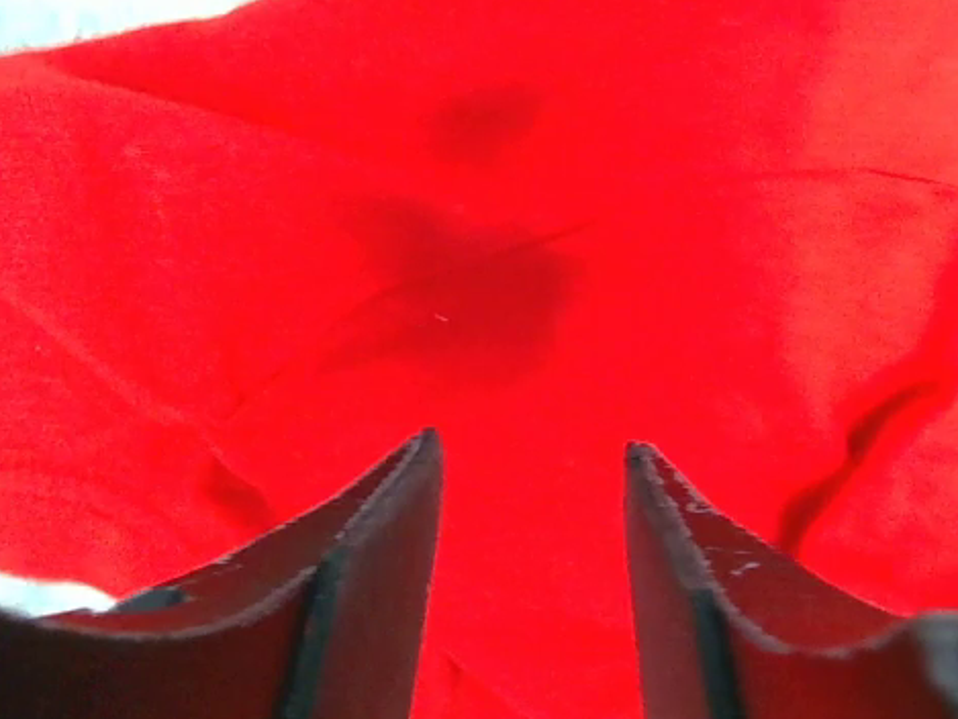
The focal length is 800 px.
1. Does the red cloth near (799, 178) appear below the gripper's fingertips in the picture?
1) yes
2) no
2
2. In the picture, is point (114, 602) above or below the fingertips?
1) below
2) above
1
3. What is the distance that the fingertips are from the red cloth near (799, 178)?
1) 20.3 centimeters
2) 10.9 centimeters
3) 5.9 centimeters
2
